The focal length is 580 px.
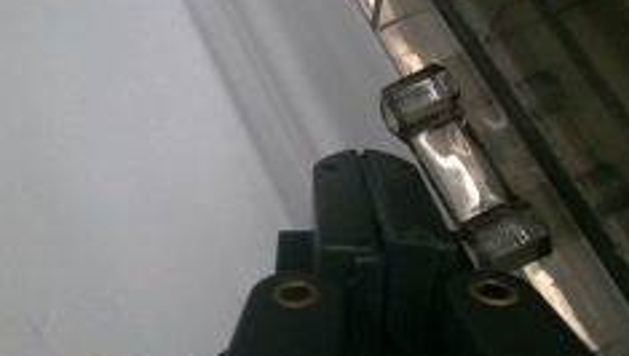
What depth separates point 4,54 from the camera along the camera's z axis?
15.9 cm

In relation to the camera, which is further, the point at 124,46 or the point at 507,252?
the point at 124,46

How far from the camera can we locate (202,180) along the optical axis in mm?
147

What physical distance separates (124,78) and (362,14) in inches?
2.67

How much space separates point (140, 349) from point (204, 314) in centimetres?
1.6

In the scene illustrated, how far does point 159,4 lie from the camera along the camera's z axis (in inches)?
6.43

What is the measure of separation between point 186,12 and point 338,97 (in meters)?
0.050

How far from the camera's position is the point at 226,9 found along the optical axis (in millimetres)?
163

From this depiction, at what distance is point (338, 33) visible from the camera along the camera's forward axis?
6.30 inches

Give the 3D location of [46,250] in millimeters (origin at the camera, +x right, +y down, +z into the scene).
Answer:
(-65, 18, 142)

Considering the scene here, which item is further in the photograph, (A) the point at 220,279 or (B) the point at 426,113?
(A) the point at 220,279

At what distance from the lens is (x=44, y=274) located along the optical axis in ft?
0.460

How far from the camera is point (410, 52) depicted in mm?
155

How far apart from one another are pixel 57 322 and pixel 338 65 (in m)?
0.095

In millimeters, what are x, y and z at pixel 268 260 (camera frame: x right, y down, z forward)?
(-11, 20, 140)

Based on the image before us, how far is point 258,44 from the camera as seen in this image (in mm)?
159

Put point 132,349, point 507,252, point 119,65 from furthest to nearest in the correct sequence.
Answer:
point 119,65 → point 132,349 → point 507,252
